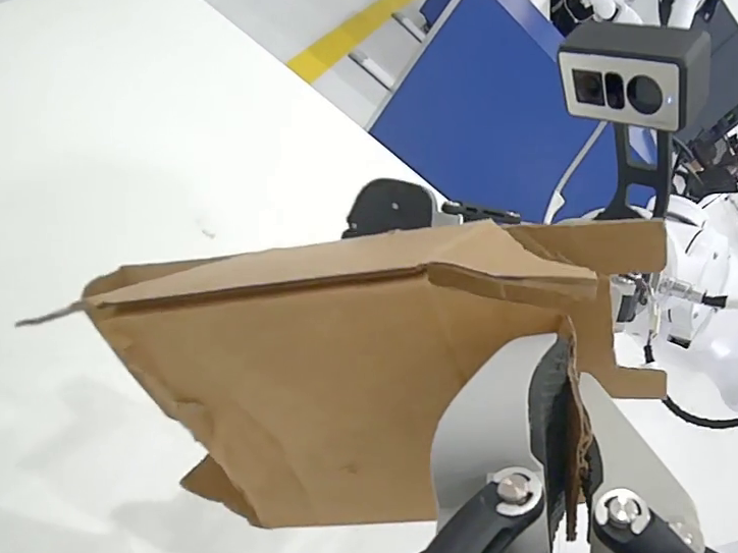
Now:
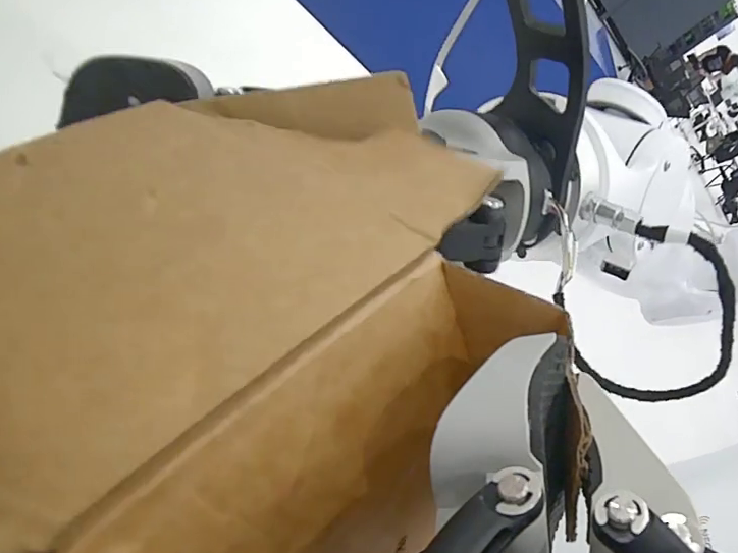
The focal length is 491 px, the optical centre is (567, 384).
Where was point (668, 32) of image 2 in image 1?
[709, 116]
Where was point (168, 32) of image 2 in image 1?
[289, 189]
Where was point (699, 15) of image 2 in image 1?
out of view
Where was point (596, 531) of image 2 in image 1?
on the gripper
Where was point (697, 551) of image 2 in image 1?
on the gripper
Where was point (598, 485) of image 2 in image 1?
on the gripper
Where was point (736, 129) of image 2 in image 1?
out of view
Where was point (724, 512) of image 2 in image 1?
out of view
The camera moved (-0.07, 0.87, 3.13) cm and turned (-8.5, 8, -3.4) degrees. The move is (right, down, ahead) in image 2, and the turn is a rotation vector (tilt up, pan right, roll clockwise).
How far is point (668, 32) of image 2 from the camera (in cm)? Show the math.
Match in image 1: (709, 116)
Lens distortion: too large to triangulate
Depth by eye ≈ 455.4 cm
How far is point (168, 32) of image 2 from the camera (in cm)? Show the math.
Match in image 1: (289, 189)
Lens distortion: too large to triangulate
Depth by eye ≈ 36.3 cm
